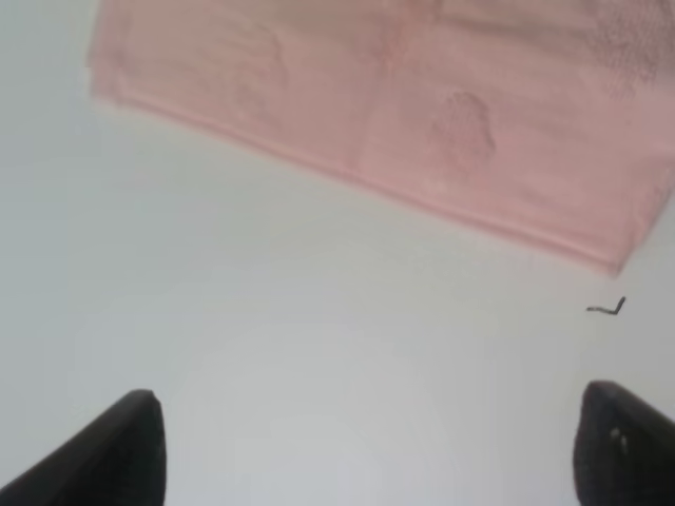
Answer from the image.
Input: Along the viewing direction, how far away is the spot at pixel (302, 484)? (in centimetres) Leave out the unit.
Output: 29.6
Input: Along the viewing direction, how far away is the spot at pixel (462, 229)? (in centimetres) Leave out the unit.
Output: 26.0
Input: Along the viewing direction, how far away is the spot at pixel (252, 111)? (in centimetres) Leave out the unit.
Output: 26.6
